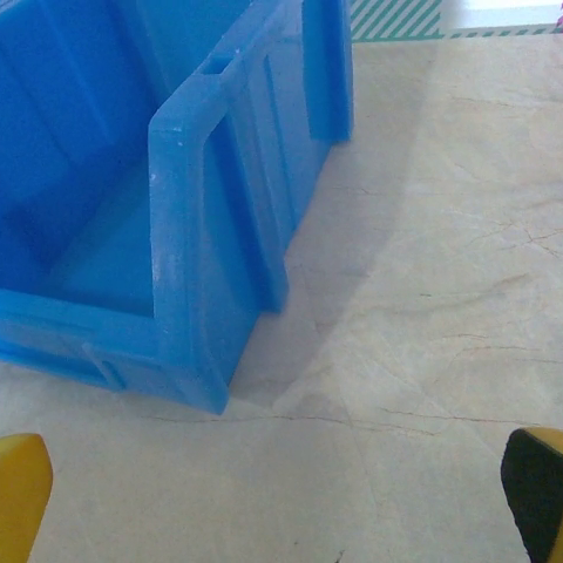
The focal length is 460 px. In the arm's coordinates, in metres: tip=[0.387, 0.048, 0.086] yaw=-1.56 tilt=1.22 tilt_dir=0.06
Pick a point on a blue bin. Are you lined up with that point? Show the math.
Blue bin: pixel (113, 158)
Spot straight below the gripper: (312, 551)
Offset right in the image ≈ -0.110 m
Offset up in the image ≈ 0.219 m
Image right, in the arm's axes = (cos(yaw), sin(yaw)) = (cos(-1.56), sin(-1.56)) = (0.011, -1.000)
Image up, in the arm's axes = (-sin(yaw), cos(yaw)) = (1.000, 0.011)
Move = offset right * image right + offset up * image up = -0.110 * (0.011, -1.000) + 0.219 * (1.000, 0.011) = (0.218, 0.112) m
Target = tip + move = (0.387, 0.048) + (0.218, 0.112) = (0.605, 0.160) m
Distance to move = sqrt(0.218^2 + 0.112^2) = 0.245 m
Lined up (within 0.02 m)? 0.245 >= 0.02, so no
